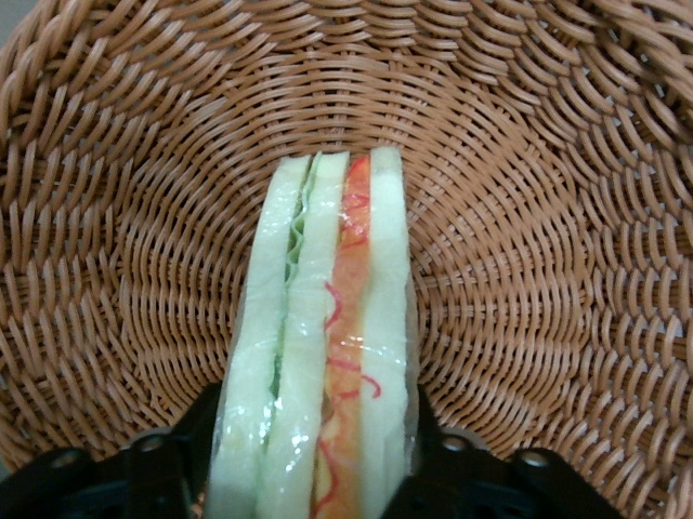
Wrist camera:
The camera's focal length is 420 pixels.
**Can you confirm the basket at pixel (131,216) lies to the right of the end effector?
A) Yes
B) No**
B

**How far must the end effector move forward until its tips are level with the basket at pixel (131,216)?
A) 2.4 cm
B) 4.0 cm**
B

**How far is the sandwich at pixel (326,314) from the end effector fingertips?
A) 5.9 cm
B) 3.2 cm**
A

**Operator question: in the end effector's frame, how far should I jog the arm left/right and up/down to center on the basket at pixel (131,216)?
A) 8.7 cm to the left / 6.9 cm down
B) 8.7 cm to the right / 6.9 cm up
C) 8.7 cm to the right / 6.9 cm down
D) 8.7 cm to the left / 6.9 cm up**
D

